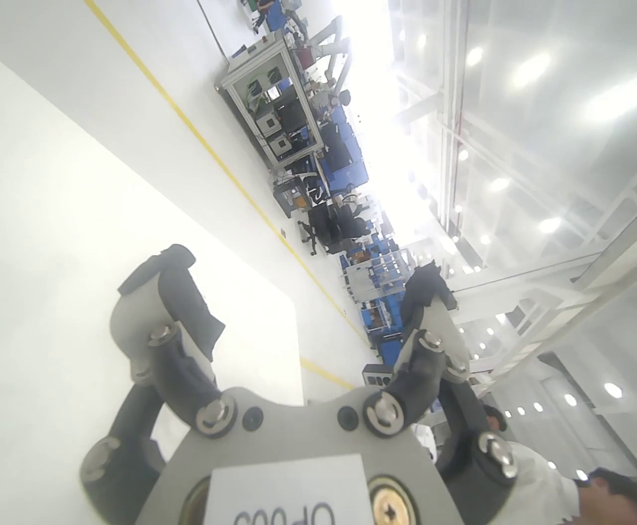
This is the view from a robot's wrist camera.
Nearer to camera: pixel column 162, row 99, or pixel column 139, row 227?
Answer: pixel column 139, row 227
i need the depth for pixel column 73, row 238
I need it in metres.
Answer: 0.31 m
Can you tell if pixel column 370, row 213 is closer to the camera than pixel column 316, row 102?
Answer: no
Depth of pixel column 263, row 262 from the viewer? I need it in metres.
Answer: 2.30 m
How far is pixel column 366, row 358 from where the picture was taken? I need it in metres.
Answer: 5.08 m
